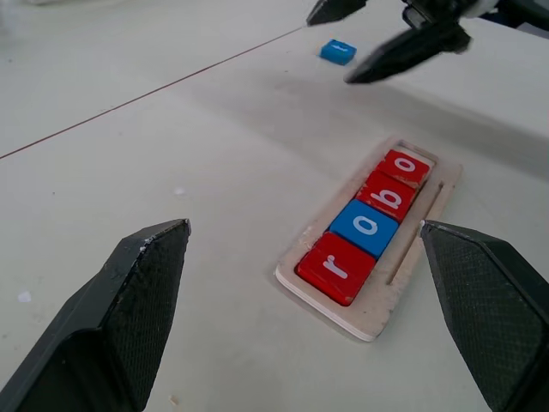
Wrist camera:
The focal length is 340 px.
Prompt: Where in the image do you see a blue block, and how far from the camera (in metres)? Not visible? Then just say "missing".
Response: 339,51, 0.35 m

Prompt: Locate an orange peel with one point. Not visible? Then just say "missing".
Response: missing

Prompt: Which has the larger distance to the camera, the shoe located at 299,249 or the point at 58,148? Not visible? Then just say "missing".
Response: missing

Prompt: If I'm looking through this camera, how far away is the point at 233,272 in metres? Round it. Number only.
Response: 0.18

